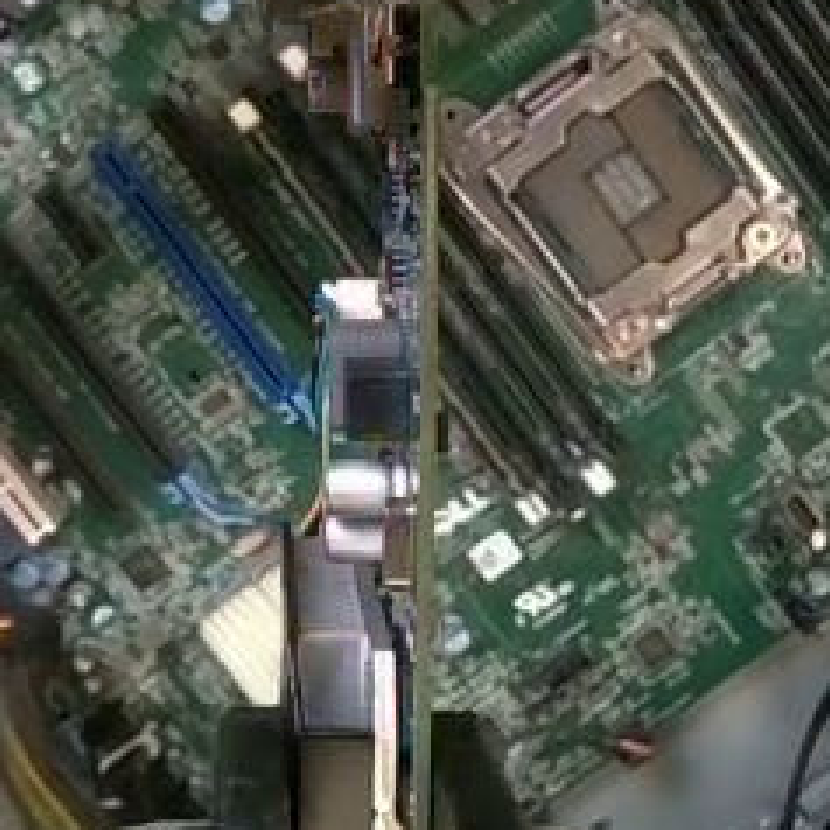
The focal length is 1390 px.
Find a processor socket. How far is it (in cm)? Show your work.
Position in the image: (614, 173)
Endpoints: (542, 75), (700, 302)
Size in the image = sqrt((700 - 542)^2 + (302 - 75)^2) = 277 px
Physical size: about 8.1 cm
Depth = focal length * physical size / size in the image = 1390 * 8.1 / 277 = 40.6 cm
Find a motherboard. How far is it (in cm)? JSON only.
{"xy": [761, 330], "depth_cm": 40.9}
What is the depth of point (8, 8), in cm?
36.9
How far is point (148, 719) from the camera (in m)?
0.424
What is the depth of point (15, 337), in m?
0.407
